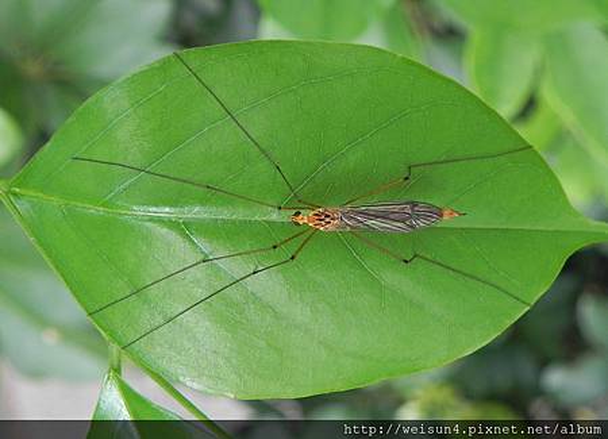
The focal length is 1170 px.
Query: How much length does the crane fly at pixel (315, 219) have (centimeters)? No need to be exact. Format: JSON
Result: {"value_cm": 4}
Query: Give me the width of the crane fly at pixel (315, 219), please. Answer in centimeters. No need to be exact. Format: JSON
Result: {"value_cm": 2}
